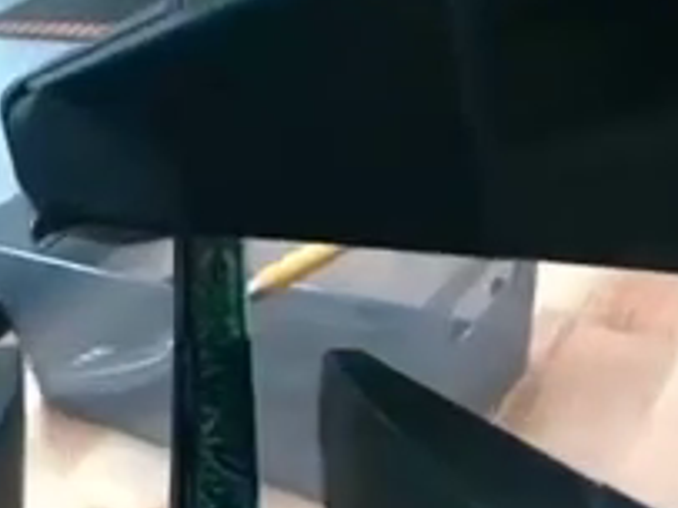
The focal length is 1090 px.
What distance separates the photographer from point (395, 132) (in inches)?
3.70

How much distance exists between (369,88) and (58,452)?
1.174 feet

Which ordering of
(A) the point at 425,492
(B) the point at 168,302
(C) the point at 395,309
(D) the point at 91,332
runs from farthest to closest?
(D) the point at 91,332
(B) the point at 168,302
(C) the point at 395,309
(A) the point at 425,492

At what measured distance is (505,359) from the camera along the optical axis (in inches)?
16.63

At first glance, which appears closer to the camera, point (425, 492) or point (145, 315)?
point (425, 492)

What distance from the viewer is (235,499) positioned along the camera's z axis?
4.25 inches

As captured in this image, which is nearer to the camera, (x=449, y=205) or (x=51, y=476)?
(x=449, y=205)

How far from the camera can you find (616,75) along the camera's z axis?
0.324ft

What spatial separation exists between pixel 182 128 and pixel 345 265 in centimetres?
37.3

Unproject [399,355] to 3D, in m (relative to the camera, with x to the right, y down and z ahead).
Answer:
(0.017, 0.032, 0.356)

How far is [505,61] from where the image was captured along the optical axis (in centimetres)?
9.5

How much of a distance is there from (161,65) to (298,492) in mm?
316

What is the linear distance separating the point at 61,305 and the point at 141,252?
102 mm

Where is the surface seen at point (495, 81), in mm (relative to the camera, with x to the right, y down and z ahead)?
(12, -14, 95)

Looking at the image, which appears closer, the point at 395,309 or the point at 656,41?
the point at 656,41

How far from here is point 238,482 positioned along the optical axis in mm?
108

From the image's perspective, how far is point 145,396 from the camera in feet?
1.342

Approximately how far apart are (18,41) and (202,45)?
4.042 meters

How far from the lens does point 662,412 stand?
420 mm

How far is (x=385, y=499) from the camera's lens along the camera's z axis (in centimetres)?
9.2

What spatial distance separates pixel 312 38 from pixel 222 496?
0.046 m

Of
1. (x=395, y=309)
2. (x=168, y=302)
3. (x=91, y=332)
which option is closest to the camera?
(x=395, y=309)

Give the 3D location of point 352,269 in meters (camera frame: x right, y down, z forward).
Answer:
(0.003, 0.006, 0.465)
